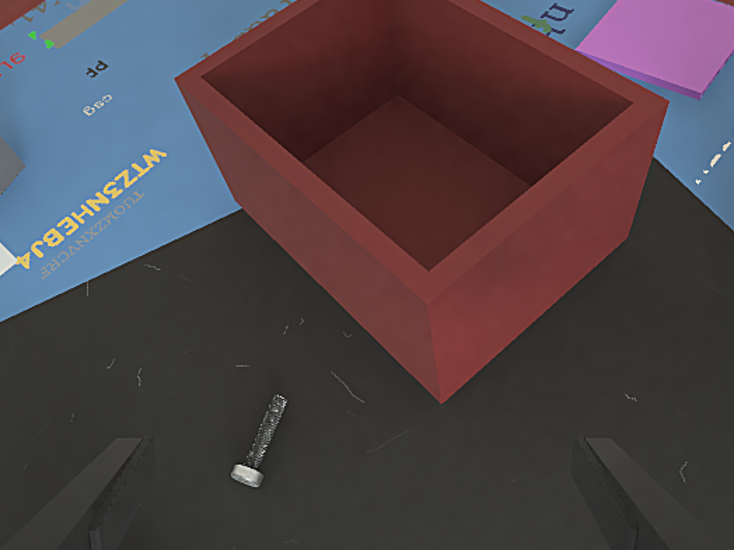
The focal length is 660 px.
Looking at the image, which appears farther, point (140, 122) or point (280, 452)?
point (140, 122)

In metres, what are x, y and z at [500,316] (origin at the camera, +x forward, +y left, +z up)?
(0.236, -0.048, -0.015)

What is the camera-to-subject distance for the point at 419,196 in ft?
1.001

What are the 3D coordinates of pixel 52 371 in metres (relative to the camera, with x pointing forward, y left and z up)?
(0.287, 0.137, -0.042)

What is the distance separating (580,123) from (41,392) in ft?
0.809

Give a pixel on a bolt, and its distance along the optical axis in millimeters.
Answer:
(259, 445), 246 millimeters

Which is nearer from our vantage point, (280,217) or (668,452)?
(668,452)

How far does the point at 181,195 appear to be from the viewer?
33.3cm

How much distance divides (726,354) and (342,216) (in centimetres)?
15.5

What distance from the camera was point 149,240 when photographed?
32.0 cm

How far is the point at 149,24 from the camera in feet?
1.371

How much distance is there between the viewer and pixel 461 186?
30.4 centimetres

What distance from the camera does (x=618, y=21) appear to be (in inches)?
13.69

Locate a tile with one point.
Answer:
(667,38)

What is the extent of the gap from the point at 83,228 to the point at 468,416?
213mm

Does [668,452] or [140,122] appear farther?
[140,122]

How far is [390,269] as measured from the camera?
0.646 feet

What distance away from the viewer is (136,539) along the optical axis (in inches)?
9.49

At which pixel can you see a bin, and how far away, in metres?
(426,158), 0.317 metres

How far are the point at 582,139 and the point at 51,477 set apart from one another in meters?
0.245
